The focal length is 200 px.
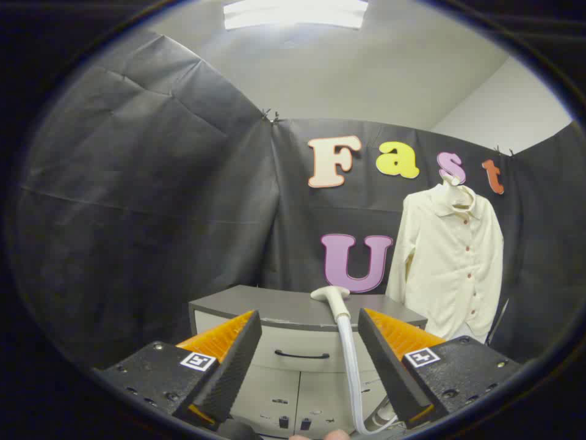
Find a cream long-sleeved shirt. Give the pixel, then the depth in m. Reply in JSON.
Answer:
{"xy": [449, 263], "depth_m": 0.443}

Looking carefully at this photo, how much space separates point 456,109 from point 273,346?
10.424 feet

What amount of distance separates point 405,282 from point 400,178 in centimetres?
63.4

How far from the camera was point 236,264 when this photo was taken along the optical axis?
0.673 metres

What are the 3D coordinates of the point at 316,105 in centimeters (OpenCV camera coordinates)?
(24.3, -161.2, 206.2)

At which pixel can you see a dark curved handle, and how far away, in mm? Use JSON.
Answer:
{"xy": [301, 354], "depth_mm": 313}

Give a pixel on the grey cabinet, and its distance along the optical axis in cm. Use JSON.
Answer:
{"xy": [260, 305], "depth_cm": 43.6}

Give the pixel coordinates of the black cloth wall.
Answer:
[132,214]

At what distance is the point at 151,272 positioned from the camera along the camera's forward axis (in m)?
0.429

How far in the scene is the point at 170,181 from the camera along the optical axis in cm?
48.9

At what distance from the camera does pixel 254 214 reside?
77.8cm

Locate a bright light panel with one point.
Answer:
(295,13)

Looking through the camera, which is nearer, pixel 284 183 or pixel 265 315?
pixel 265 315

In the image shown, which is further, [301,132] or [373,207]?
[301,132]

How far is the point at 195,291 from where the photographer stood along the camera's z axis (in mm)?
535

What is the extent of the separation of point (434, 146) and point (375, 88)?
1450 mm

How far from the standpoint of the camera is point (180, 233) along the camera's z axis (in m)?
0.528

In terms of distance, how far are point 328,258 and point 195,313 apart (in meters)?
0.623

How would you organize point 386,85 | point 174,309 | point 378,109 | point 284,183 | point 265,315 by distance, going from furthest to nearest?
point 378,109 → point 386,85 → point 284,183 → point 174,309 → point 265,315

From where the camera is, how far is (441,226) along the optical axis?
0.485m

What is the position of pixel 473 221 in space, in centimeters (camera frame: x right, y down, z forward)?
(60.0, -0.3, 46.6)

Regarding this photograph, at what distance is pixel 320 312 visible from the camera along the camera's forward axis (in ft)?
1.331
